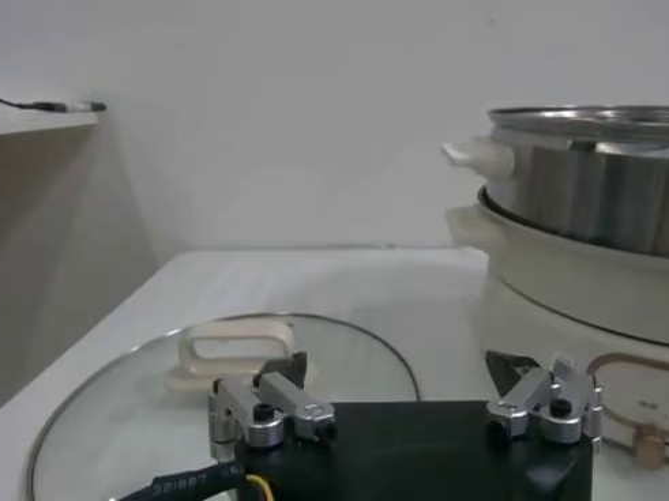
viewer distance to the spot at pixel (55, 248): 73 cm
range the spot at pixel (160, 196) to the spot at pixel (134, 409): 40 cm
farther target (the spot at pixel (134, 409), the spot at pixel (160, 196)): The spot at pixel (160, 196)
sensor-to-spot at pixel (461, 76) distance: 61 cm
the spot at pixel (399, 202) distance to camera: 67 cm
